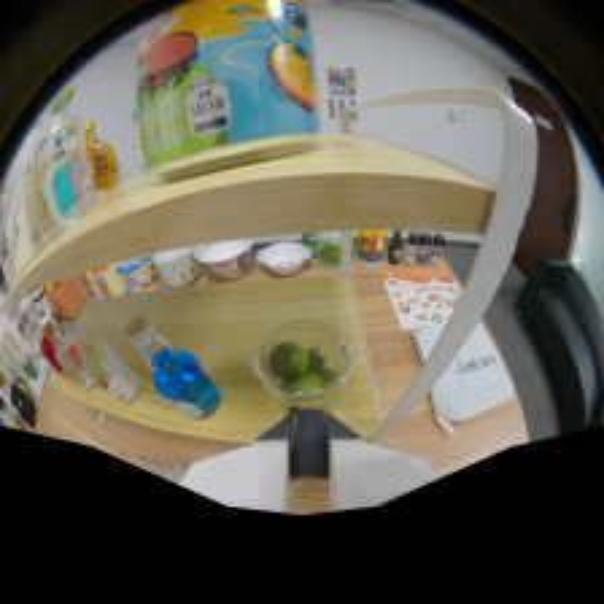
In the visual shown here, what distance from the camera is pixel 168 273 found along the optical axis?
0.512 meters

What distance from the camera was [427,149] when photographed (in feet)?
4.587

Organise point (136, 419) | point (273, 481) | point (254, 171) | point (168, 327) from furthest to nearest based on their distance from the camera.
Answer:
point (168, 327) > point (136, 419) > point (273, 481) > point (254, 171)

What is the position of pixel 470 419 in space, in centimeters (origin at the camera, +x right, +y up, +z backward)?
(26.8, -18.5, -26.7)

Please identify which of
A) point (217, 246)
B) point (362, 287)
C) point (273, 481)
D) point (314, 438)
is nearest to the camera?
point (273, 481)

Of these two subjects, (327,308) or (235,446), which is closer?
(327,308)

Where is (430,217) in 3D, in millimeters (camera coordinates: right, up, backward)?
(24, 17, -38)

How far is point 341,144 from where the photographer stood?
0.227 ft

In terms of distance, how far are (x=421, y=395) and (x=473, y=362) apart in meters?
0.348

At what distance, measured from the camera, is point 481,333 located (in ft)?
1.202

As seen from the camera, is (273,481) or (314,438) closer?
(273,481)

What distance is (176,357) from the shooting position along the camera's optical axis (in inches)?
5.47

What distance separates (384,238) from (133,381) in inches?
21.30

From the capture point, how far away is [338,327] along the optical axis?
0.752ft

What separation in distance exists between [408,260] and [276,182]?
59.2 cm

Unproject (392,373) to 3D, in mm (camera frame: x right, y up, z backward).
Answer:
(147, -114, -354)

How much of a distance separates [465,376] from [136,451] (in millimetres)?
567

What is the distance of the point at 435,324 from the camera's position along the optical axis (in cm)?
41.6

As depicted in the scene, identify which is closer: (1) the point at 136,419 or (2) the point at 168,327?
(1) the point at 136,419

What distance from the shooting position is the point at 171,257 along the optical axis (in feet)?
1.717

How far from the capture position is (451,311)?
1.439 feet

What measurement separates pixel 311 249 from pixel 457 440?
54.0 centimetres

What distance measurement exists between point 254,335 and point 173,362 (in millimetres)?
102
